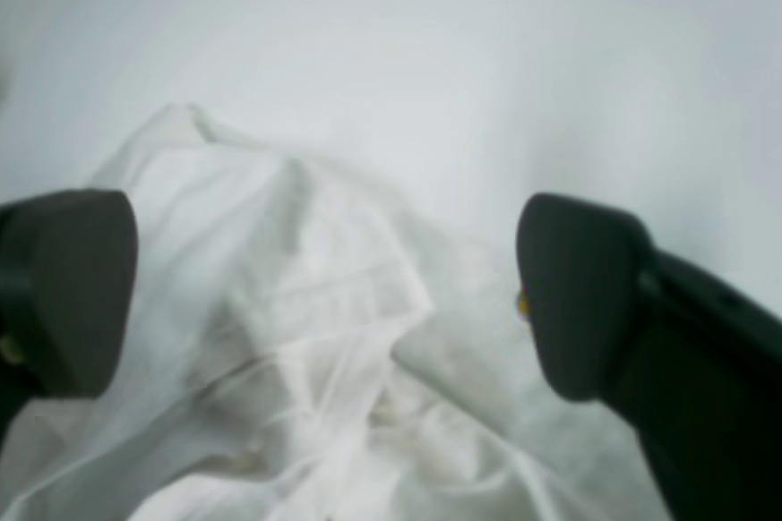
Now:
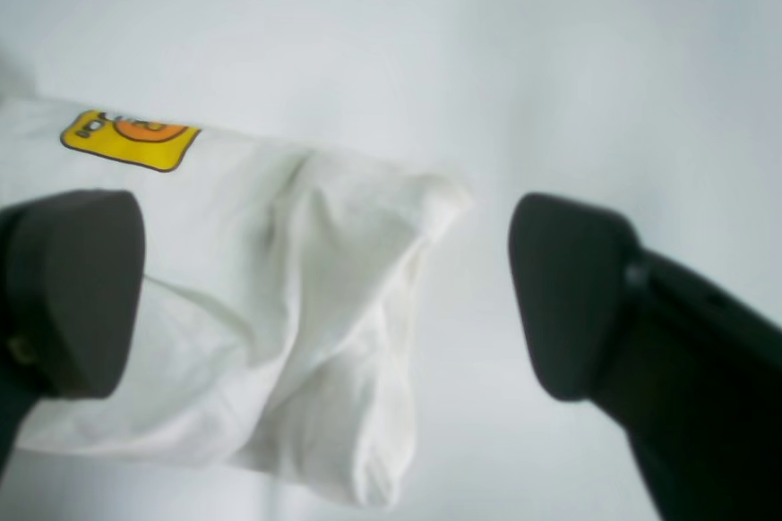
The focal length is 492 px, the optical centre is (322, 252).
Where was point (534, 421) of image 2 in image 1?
out of view
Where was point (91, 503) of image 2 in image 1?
out of view
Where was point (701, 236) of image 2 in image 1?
out of view
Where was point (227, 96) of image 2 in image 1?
hidden
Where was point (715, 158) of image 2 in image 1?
out of view
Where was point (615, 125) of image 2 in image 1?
out of view
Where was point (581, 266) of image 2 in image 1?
on the gripper
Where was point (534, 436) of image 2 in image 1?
out of view
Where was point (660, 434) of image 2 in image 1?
on the gripper
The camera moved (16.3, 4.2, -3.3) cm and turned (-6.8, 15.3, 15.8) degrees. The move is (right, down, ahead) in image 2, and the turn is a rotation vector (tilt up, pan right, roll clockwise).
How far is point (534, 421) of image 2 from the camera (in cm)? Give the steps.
In image 1: out of view, so can't triangulate
Depth ~ 26.0 cm
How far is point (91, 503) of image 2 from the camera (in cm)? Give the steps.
In image 1: out of view, so can't triangulate
Depth ~ 26.3 cm
